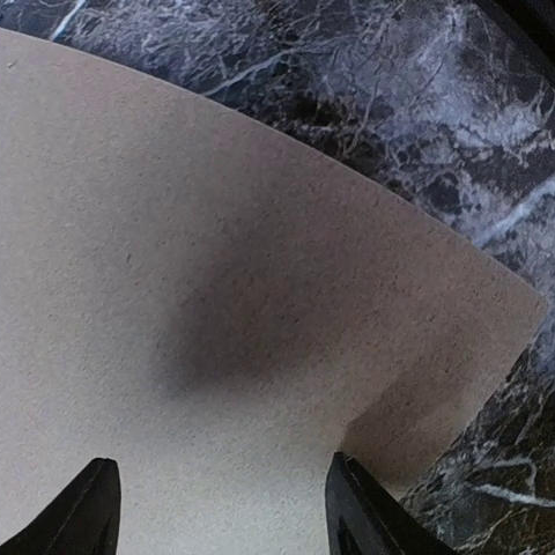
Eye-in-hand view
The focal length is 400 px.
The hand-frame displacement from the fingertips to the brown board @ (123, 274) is 1 inch left, 1 inch up and 2 inches forward.
